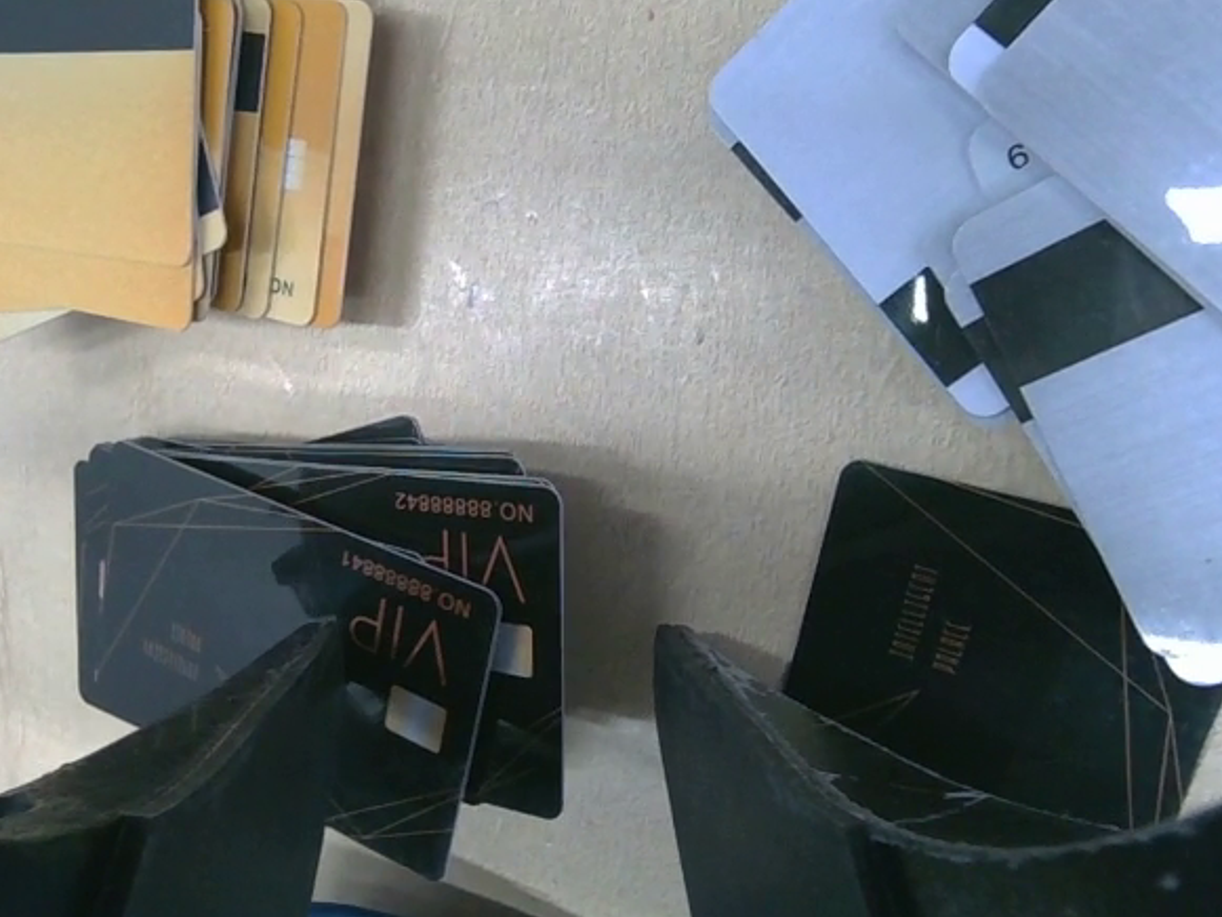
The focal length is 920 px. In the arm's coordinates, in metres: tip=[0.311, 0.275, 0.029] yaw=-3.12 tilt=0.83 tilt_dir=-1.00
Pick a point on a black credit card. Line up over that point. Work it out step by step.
Black credit card: at (474, 522)
Spot straight below the gripper: (501, 653)
Error right in the picture ≈ -0.003 m
Error up in the picture ≈ 0.022 m
Picture right, in the arm's axes = (cos(yaw), sin(yaw)) = (cos(-3.12), sin(-3.12)) = (-1.000, -0.022)
Picture up, in the arm's axes = (-sin(yaw), cos(yaw)) = (0.022, -1.000)
Move = error right × picture right + error up × picture up = -0.003 × (-1.000, -0.022) + 0.022 × (0.022, -1.000) = (0.003, -0.022) m
Goal = tip + move = (0.311, 0.275) + (0.003, -0.022) = (0.314, 0.253) m
Distance to move = √(0.003² + (-0.022)²) = 0.022 m
Lined up already (within 0.02 m)? 0.022 ≥ 0.02, so no
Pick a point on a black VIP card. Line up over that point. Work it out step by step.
Black VIP card: at (976, 659)
Spot straight below the gripper: (501, 653)
Error right in the picture ≈ 0.067 m
Error up in the picture ≈ 0.005 m
Picture right, in the arm's axes = (cos(yaw), sin(yaw)) = (cos(-3.12), sin(-3.12)) = (-1.000, -0.022)
Picture up, in the arm's axes = (-sin(yaw), cos(yaw)) = (0.022, -1.000)
Move = error right × picture right + error up × picture up = 0.067 × (-1.000, -0.022) + 0.005 × (0.022, -1.000) = (-0.067, -0.006) m
Goal = tip + move = (0.311, 0.275) + (-0.067, -0.006) = (0.244, 0.269) m
Distance to move = √((-0.067)² + (-0.006)²) = 0.067 m
Lined up already (within 0.02 m)? 0.067 ≥ 0.02, so no
